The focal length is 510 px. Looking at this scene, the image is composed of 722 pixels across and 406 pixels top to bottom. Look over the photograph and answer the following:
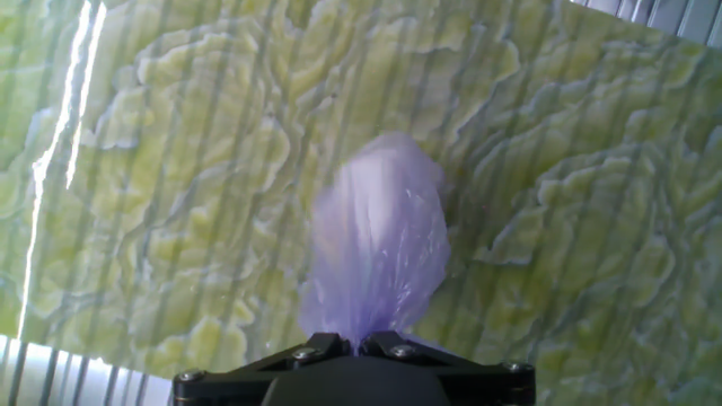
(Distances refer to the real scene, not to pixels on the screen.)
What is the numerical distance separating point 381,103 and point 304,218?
0.568 feet

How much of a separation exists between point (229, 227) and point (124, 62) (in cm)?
23.2

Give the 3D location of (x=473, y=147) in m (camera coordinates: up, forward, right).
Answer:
(0.064, 0.636, 0.136)

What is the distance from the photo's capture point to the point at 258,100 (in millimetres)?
621

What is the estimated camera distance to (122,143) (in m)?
0.623

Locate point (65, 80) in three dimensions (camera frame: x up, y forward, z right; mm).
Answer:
(140, 611, -356)

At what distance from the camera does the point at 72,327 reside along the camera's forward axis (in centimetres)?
65.0

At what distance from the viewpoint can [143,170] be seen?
2.061ft

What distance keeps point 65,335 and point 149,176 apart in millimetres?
233

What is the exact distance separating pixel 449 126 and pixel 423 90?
0.180ft

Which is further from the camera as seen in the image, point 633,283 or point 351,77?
point 633,283

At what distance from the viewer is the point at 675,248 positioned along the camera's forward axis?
658 mm

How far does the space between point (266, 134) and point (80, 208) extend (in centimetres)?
24.7

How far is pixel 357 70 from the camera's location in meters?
0.619

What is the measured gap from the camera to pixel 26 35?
0.602 metres

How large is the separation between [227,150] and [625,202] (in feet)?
1.655

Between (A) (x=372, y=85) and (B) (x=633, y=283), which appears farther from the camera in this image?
(B) (x=633, y=283)

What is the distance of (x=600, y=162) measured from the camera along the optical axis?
0.642 m

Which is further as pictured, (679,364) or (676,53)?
(679,364)

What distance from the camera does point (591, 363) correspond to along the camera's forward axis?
0.673 metres

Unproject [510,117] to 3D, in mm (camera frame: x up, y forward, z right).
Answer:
(99, 632, 181)
